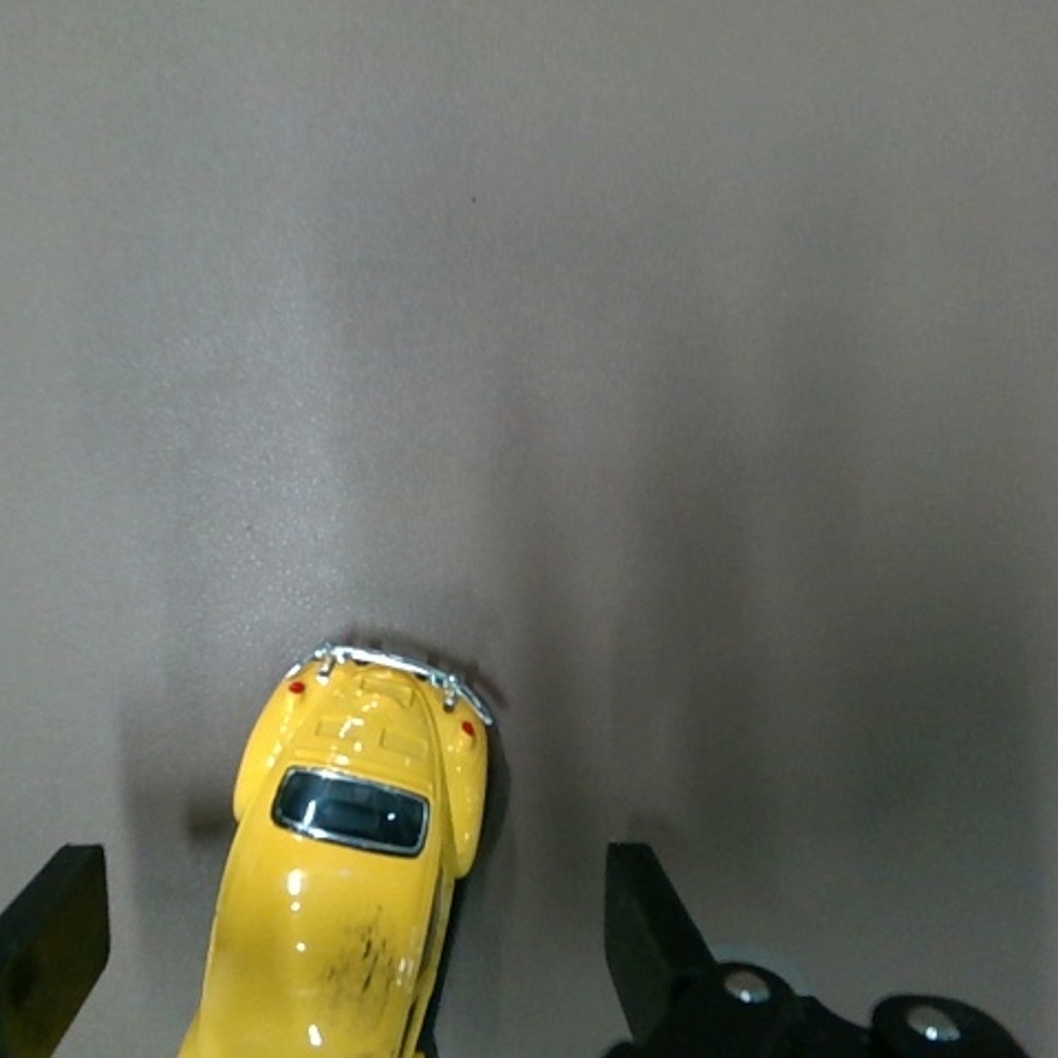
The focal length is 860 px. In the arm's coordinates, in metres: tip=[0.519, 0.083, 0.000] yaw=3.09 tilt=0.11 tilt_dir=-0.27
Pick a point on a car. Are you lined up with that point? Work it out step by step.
Car: pixel (362, 761)
Going straight down, the gripper lands at: (358, 861)
Offset right in the image ≈ 0.005 m
Offset up in the image ≈ 0.026 m
Image right, in the arm's axes = (cos(yaw), sin(yaw)) = (cos(3.09), sin(3.09)) = (-0.999, 0.052)
Image up, in the arm's axes = (-sin(yaw), cos(yaw)) = (-0.052, -0.999)
Move = offset right × image right + offset up × image up = 0.005 × (-0.999, 0.052) + 0.026 × (-0.052, -0.999) = (-0.006, -0.026) m
Goal = tip + move = (0.519, 0.083) + (-0.006, -0.026) = (0.513, 0.057) m
Length of the move = √((-0.006)² + (-0.026)²) = 0.027 m
Lined up (within 0.02 m)? 0.027 ≥ 0.02, so no
